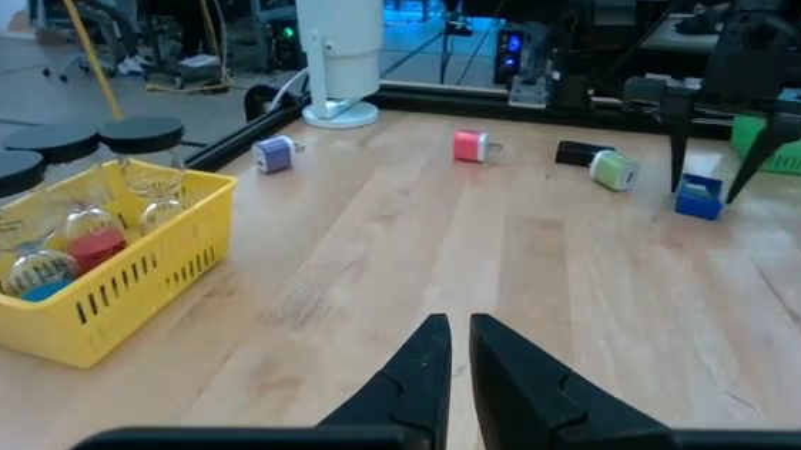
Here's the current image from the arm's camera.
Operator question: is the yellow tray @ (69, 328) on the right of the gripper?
No.
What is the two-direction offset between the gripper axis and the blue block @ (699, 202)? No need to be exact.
You'd move 24 centimetres to the right and 4 centimetres down.
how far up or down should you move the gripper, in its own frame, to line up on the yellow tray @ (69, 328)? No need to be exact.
You'd move 6 centimetres down.
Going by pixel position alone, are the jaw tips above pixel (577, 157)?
No.
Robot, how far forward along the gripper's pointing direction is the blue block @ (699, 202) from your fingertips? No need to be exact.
The blue block @ (699, 202): 30 centimetres.
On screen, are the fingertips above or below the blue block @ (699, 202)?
The fingertips appear below the blue block @ (699, 202) in the photo.
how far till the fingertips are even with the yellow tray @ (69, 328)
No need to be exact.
Something like 10 centimetres.
